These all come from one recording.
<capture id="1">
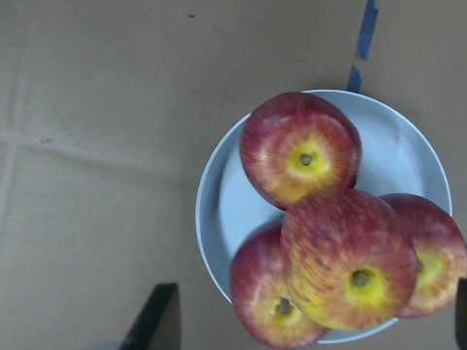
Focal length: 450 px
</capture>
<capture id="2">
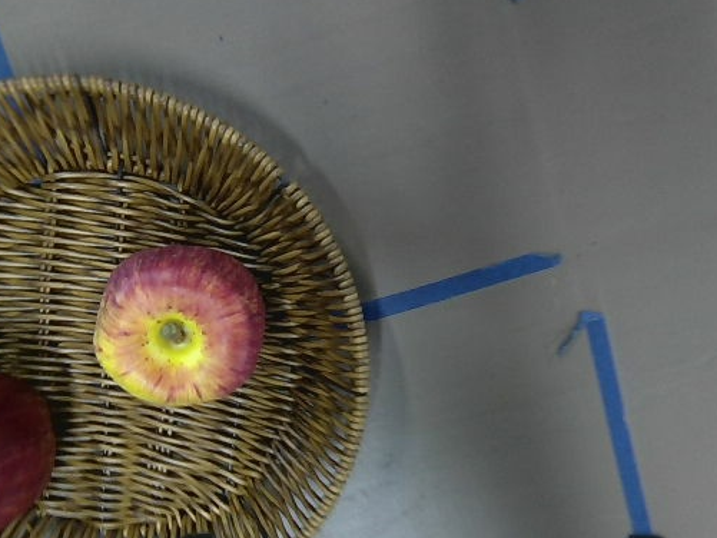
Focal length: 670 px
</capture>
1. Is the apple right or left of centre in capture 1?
right
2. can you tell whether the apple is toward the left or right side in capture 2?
left
